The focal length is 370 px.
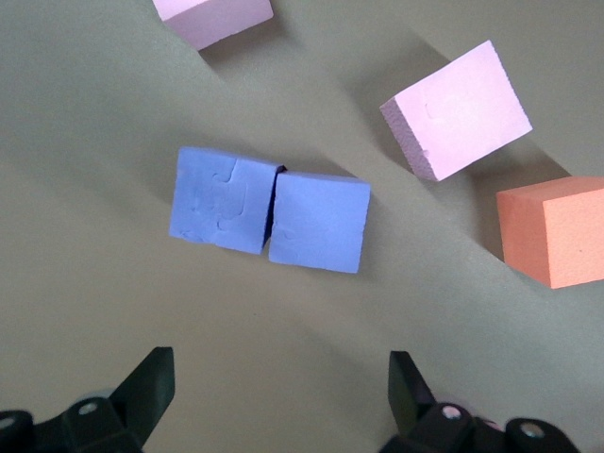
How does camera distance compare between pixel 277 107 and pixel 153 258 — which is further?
pixel 153 258

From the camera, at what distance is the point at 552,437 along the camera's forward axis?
9.3 centimetres

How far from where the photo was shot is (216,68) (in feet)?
0.902

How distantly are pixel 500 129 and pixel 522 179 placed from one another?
85mm

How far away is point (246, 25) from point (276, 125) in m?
0.073

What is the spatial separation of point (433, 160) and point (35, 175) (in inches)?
12.12

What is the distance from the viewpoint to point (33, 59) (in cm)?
27.8

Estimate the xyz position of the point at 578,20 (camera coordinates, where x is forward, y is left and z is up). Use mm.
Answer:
(261, -196, 150)

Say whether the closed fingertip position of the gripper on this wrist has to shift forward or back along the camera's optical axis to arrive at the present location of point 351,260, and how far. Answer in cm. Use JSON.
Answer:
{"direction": "forward", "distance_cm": 7.6}

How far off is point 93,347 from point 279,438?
18.9cm

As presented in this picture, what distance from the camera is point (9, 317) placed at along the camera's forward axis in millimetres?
322

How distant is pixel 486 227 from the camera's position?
292mm

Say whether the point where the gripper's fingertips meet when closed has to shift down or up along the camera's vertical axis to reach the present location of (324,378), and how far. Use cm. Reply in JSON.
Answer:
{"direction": "down", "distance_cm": 7.0}

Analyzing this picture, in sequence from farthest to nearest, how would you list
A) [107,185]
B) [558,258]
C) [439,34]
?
[107,185] → [439,34] → [558,258]

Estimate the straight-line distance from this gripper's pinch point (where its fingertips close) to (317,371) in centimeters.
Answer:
17.2

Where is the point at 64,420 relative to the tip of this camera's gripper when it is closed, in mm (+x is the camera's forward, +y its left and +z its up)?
(-65, 55, 10)

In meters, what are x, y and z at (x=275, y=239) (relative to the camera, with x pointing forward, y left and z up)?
(0.239, 0.019, -0.006)

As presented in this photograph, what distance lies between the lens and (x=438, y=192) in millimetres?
288

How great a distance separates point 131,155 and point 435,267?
0.860 feet

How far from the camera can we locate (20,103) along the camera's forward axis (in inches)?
11.22

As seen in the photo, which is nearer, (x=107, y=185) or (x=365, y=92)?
(x=365, y=92)

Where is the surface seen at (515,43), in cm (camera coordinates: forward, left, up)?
(26.5, -15.4, 13.6)

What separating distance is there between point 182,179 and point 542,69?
27.0 centimetres

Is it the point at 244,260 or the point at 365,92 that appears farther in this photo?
the point at 244,260

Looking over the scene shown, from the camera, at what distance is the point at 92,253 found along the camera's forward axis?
1.010ft

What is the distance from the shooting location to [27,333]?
0.325 meters

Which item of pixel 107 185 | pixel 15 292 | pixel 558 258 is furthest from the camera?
pixel 15 292
